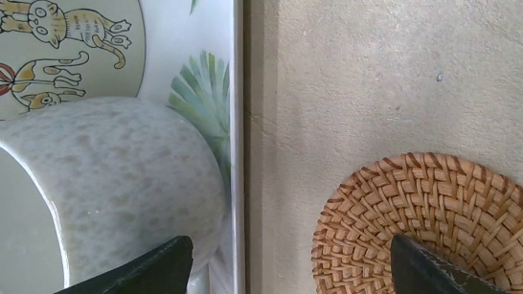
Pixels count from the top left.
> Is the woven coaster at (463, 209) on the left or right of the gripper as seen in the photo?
right
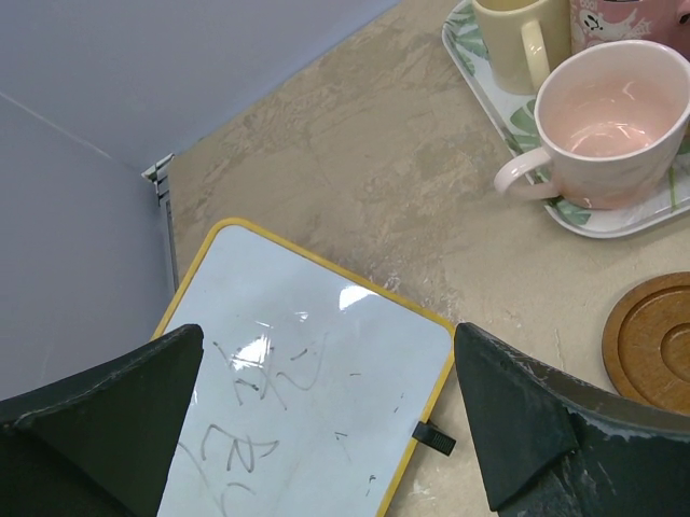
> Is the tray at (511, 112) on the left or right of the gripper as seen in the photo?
right
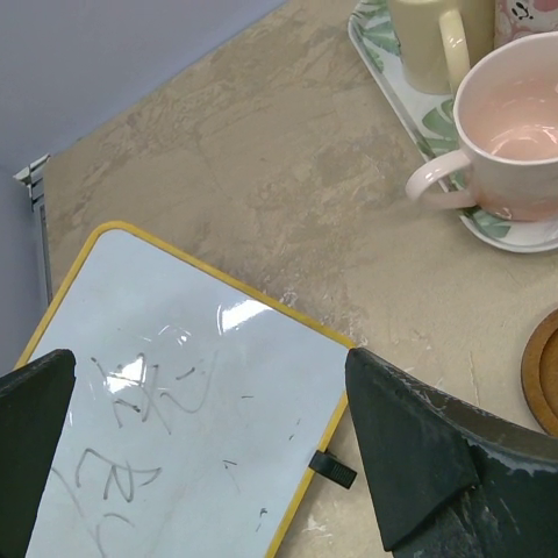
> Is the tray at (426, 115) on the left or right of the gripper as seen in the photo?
right
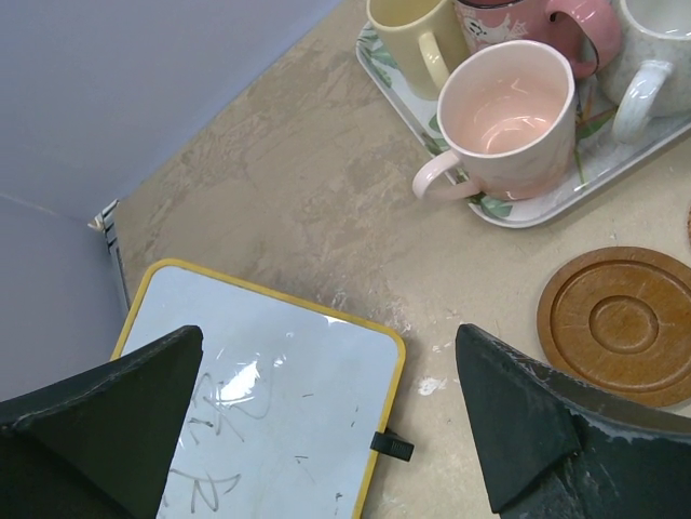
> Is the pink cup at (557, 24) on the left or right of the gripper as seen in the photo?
right
